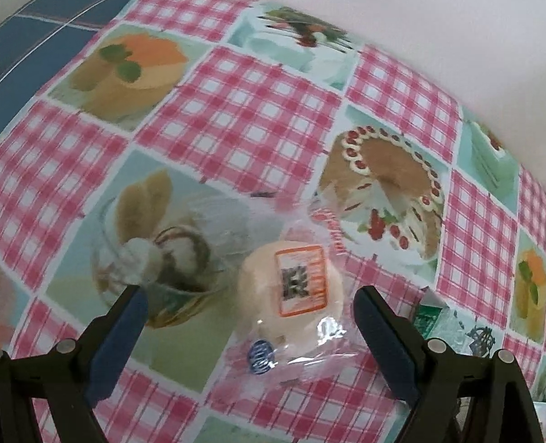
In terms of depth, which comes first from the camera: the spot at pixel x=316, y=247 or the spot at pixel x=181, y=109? The spot at pixel x=316, y=247
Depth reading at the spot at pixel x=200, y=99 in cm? 19.4cm
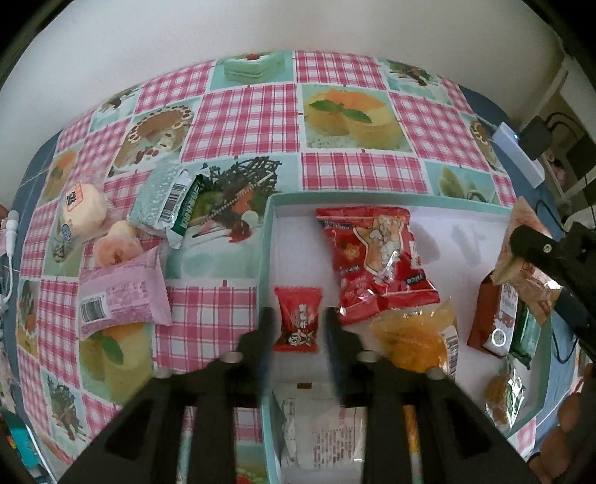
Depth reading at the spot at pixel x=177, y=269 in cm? 16.9cm
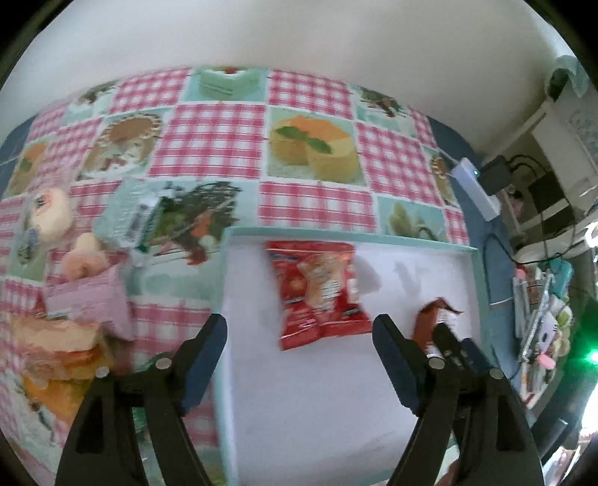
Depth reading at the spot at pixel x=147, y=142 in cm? 20.3cm
